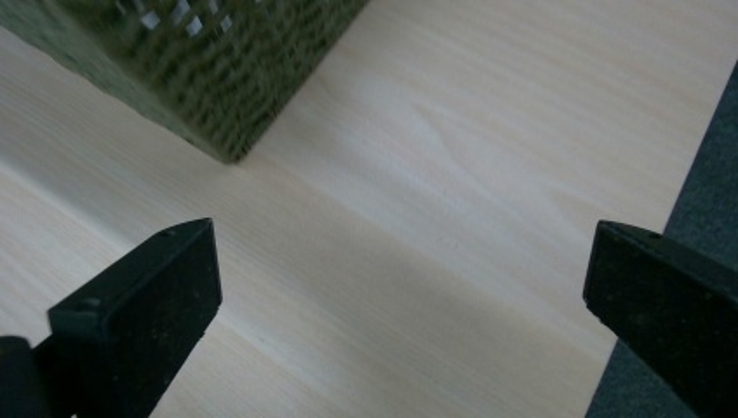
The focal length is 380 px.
pixel (53, 159) distance from viewpoint ... 0.20 m
camera-to-pixel (712, 399) distance ... 0.06 m
pixel (237, 235) distance from pixel (53, 159) ... 0.11 m
